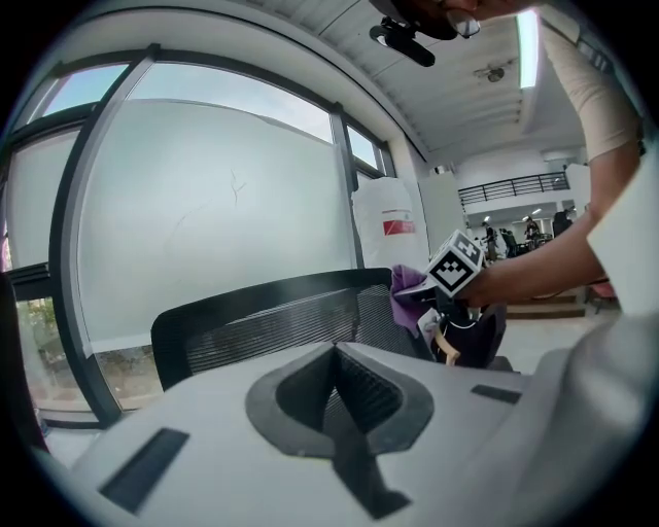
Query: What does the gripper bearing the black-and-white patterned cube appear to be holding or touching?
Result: It appears to be holding a purple cloth.
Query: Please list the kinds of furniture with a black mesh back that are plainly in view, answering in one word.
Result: Chair
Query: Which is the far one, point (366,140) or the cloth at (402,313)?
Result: point (366,140)
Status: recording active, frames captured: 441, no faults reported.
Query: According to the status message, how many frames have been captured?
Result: The status message reports that 441 frames have been captured.
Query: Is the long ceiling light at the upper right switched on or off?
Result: The ceiling light is switched on.
